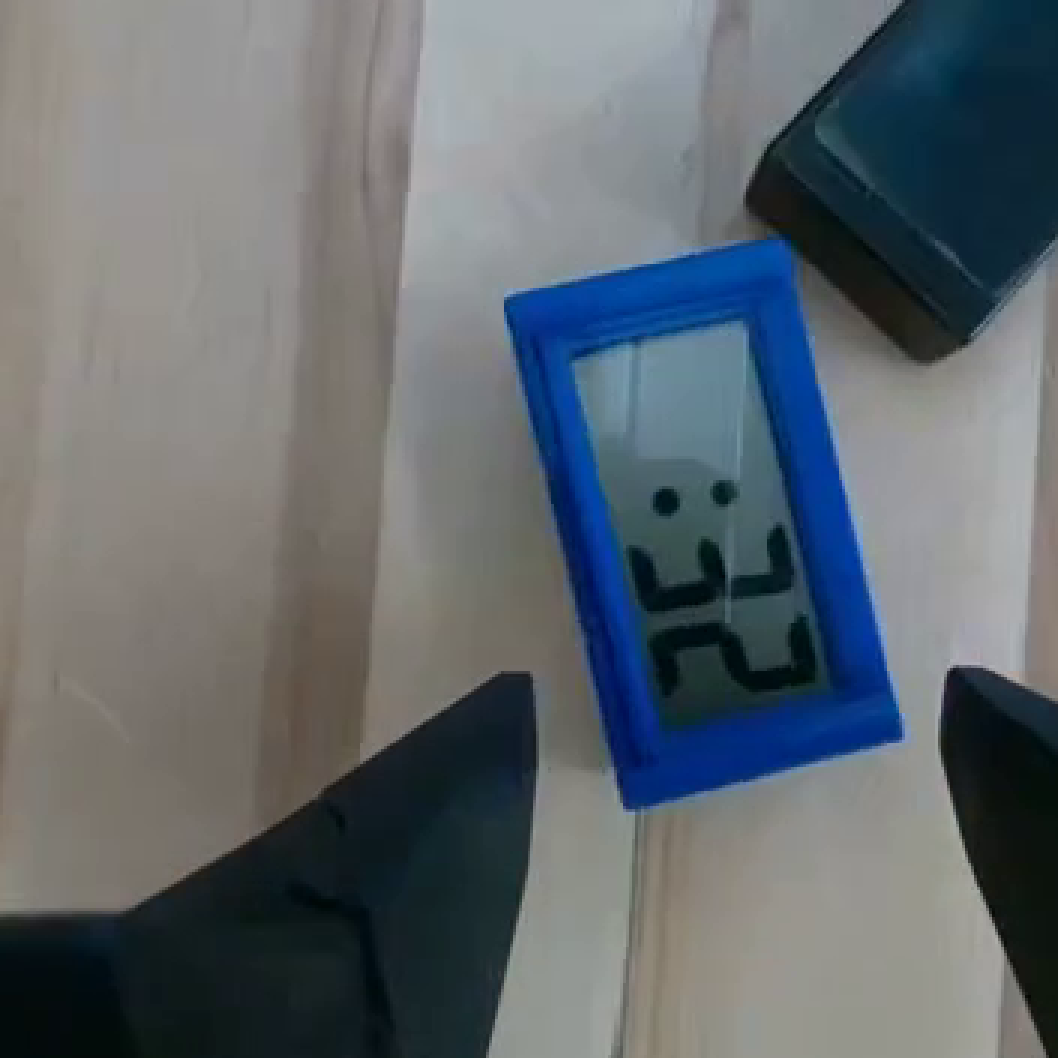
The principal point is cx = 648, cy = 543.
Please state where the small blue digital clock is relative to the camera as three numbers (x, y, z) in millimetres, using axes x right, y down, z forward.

-1, -21, 115

